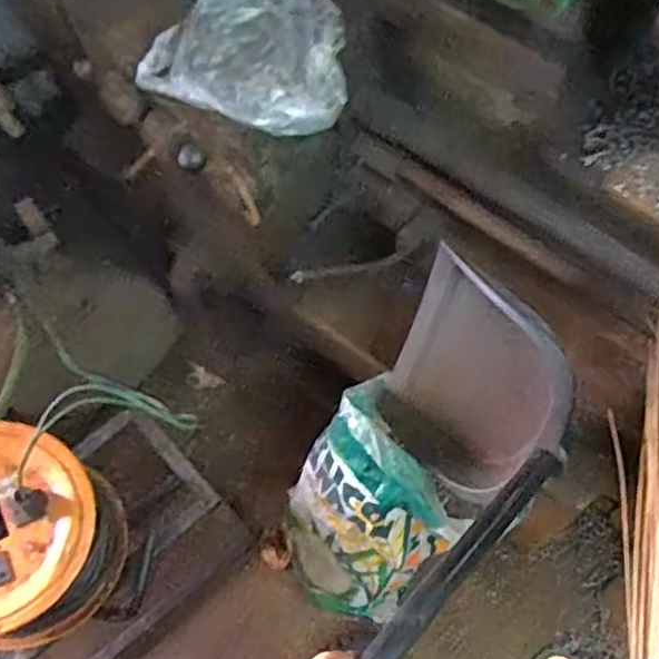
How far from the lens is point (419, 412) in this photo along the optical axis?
96.5 cm

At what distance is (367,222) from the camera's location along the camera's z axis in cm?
102.0

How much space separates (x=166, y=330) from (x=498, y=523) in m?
0.876

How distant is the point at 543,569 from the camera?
128.7 centimetres

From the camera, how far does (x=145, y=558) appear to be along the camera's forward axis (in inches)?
43.22

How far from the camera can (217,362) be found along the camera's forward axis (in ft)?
5.078

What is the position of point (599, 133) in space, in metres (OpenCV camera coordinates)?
(0.333, -0.237, 0.898)

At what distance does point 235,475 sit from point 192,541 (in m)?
0.259

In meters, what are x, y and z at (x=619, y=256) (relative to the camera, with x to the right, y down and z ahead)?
(0.374, -0.092, 0.916)

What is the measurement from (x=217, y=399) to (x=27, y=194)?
57.6 centimetres

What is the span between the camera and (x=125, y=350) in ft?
4.353

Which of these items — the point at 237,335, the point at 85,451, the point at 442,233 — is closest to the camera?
the point at 442,233

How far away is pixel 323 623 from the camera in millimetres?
1288

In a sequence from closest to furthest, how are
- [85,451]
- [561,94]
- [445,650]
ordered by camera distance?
1. [561,94]
2. [85,451]
3. [445,650]

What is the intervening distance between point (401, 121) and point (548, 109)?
18.2 cm

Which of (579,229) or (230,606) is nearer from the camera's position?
(579,229)

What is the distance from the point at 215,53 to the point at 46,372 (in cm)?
54.2

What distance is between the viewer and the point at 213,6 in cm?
93.1

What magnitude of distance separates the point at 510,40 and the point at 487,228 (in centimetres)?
22.6

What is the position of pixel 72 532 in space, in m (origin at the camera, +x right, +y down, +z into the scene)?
(-0.331, 0.267, 0.946)

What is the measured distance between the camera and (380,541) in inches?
39.53

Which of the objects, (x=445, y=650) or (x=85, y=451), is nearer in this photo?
(x=85, y=451)

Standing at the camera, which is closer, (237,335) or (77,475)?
(77,475)
